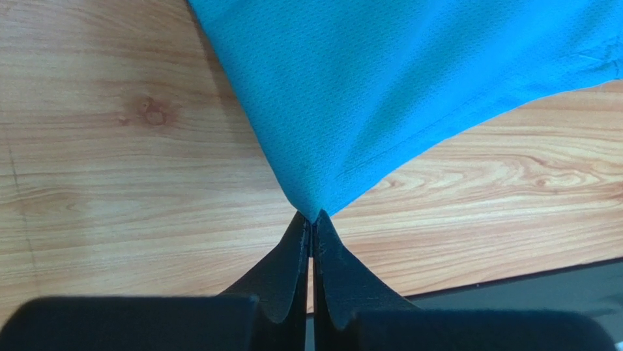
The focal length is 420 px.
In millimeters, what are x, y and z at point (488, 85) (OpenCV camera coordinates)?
(65, -33, 155)

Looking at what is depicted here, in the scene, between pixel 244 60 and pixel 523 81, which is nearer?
pixel 244 60

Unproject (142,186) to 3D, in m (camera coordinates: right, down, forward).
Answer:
(-0.058, 0.004, 0.145)

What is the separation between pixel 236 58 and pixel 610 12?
5.51 inches

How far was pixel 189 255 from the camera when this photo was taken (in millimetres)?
170

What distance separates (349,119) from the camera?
0.13 meters

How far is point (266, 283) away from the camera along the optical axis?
0.271 feet

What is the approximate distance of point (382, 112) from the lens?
0.14 m

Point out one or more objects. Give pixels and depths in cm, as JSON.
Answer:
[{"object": "cloth", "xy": [400, 51], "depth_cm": 13.1}]

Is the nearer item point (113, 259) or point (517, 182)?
point (113, 259)

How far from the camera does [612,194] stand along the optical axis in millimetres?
241

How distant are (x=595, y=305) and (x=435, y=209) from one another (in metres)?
0.21

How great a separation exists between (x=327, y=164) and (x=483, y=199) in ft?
0.35

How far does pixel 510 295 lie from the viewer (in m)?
0.27

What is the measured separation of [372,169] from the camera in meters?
0.15

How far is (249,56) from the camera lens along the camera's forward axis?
0.12m

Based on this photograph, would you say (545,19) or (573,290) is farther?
(573,290)

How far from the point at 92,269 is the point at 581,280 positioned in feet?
0.98
